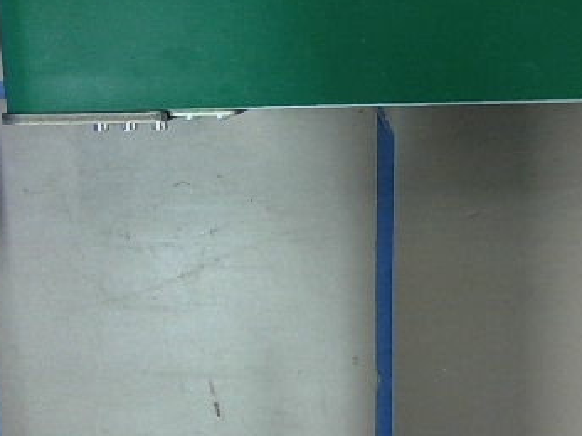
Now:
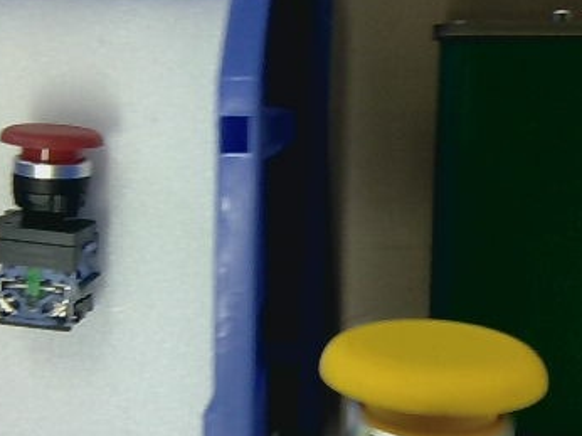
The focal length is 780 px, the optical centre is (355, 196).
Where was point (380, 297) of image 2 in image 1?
hidden
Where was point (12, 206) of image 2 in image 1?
out of view
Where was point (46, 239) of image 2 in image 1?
out of view
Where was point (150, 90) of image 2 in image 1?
out of view
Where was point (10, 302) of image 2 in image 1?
out of view
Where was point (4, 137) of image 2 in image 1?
out of view
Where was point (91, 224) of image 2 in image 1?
out of view
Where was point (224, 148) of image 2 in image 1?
out of view
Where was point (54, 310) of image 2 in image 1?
out of view
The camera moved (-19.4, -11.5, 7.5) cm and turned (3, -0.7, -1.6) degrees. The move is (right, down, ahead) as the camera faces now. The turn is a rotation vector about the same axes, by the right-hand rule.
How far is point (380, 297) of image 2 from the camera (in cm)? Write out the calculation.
Match in image 1: hidden, so can't triangulate
Estimated depth ≈ 36.7 cm
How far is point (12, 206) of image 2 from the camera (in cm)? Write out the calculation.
Match in image 1: out of view, so can't triangulate
Estimated depth ≈ 33.1 cm
